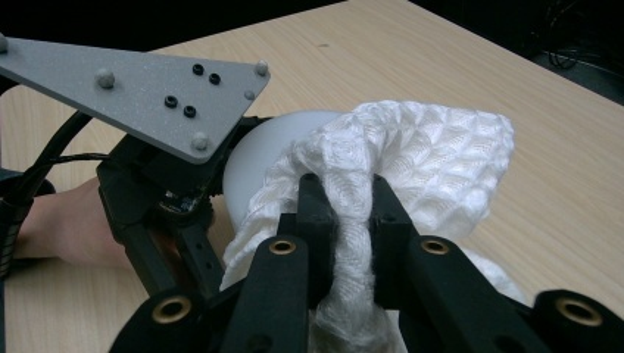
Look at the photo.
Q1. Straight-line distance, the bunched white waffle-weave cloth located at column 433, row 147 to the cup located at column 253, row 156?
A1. About 7.3 cm.

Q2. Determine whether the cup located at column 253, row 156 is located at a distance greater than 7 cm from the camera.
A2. Yep.

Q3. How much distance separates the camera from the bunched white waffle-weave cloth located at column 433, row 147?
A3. About 12.2 cm.

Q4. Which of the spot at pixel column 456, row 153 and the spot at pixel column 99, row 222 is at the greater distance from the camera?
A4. The spot at pixel column 99, row 222.

